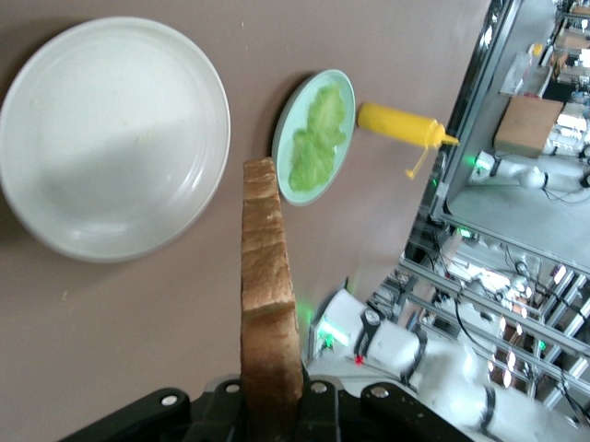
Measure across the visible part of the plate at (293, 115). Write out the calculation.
Real span ≈ 20.2 cm
Edge pixels: (293, 204), (331, 70)
Apparent span = √((331 − 293)² + (204 − 70)²) = 139 px
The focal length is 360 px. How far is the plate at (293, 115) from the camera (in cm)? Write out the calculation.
Depth = focal length × real span ÷ apparent span = 360 × 20.2 ÷ 139 = 52.3 cm
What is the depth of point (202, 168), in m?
0.380
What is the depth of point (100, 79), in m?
0.266
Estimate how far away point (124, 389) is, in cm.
44.0
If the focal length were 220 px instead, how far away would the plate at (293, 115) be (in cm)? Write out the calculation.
Depth = focal length × real span ÷ apparent span = 220 × 20.2 ÷ 139 = 32.0 cm
